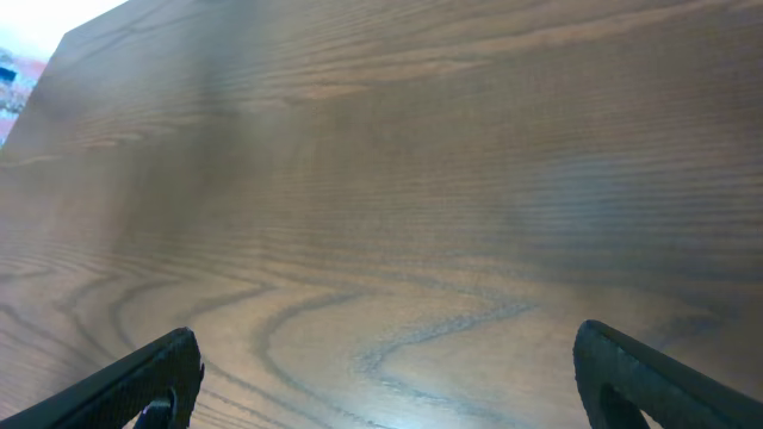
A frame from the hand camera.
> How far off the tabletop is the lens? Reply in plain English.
The camera is at 23.4 cm.
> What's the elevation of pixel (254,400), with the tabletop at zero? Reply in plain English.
It's 0.0 cm up.
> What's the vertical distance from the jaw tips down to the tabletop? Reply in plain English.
I'd estimate 14.4 cm.
